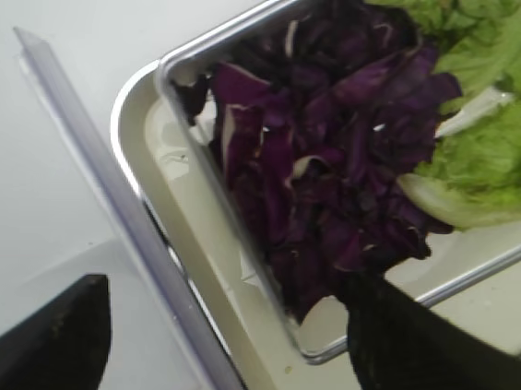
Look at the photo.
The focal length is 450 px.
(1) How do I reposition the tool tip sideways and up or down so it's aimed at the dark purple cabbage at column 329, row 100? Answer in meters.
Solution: right 0.044 and up 0.038
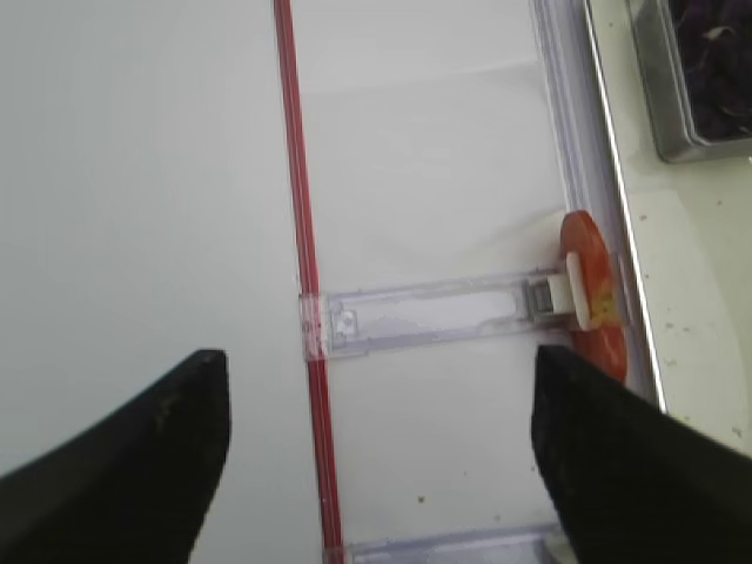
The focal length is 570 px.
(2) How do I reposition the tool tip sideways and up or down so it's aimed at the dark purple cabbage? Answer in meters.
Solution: right 0.196 and up 0.069
